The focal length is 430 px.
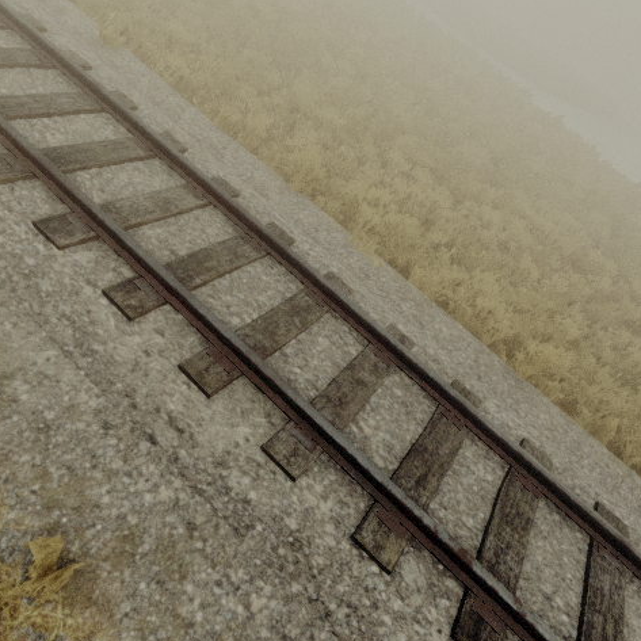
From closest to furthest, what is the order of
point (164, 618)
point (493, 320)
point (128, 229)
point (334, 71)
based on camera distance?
point (164, 618), point (128, 229), point (493, 320), point (334, 71)

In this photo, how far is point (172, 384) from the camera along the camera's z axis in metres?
3.51

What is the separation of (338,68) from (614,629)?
14.5 m

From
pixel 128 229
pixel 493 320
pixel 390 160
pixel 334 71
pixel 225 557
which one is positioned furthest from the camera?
pixel 334 71

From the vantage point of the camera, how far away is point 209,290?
4.41 m

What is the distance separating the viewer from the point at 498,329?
704 cm

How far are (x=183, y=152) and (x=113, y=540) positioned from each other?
492 cm

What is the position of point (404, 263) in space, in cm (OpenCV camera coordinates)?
(137, -91, 741)

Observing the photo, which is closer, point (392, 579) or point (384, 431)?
point (392, 579)

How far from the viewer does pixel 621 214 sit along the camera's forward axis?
15.0 metres

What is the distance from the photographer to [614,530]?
4.30 meters

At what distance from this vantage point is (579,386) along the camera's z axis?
7.07 metres

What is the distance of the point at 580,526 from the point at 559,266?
289 inches

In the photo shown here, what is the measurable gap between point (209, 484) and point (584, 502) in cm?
375

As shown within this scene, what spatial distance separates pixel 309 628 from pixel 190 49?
10679mm

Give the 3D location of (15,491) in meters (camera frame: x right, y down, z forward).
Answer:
(-2.02, 1.13, 2.67)

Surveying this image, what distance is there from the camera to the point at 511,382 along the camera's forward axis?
5941mm

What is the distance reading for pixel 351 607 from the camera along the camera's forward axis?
299 cm

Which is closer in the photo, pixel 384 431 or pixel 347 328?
pixel 384 431

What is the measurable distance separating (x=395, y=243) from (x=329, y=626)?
572 cm

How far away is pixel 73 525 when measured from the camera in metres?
2.67

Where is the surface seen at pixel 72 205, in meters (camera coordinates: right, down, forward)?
(-2.47, -1.13, 4.27)

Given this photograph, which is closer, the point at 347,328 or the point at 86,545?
the point at 86,545
